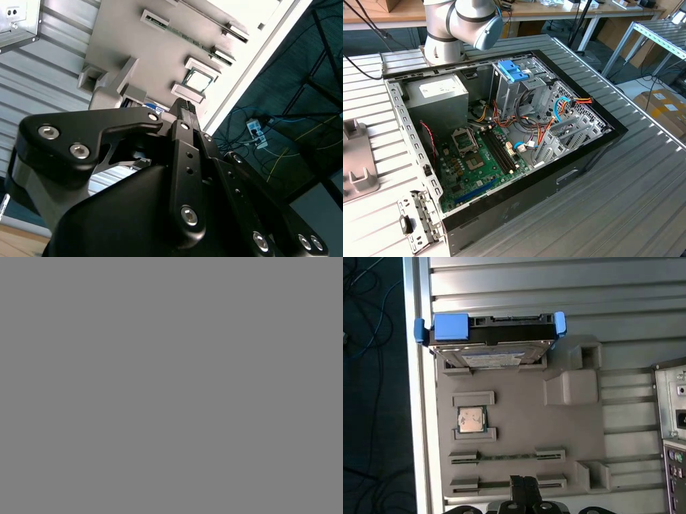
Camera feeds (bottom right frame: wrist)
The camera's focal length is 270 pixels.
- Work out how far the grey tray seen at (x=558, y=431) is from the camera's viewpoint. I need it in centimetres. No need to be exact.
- 36 cm
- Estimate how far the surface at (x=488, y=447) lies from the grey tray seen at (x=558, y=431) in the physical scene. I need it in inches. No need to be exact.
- 4 in
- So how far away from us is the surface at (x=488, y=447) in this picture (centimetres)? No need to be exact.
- 35 cm
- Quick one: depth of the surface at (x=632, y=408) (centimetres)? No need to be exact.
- 37 cm
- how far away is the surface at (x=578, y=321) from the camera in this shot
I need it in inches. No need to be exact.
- 15 in
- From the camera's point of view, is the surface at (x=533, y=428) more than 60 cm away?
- no
